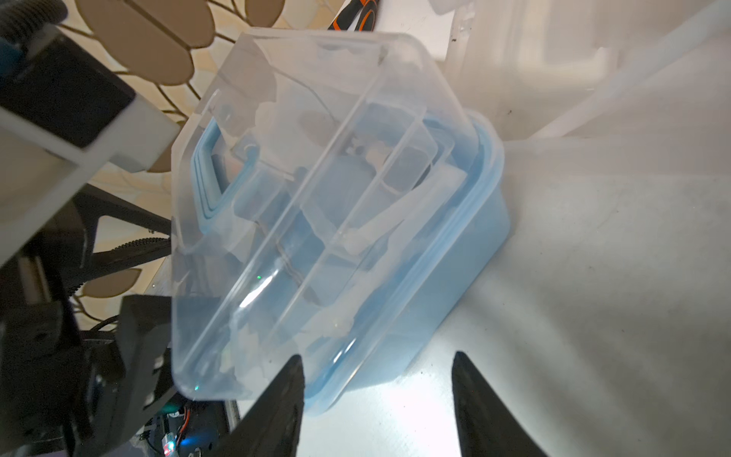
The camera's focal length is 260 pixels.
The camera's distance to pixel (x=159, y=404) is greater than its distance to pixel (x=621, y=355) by 29 mm.
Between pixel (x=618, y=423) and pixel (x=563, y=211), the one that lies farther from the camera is pixel (x=563, y=211).
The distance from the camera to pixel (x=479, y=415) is 71 mm.
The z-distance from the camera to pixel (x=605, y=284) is 130 mm.
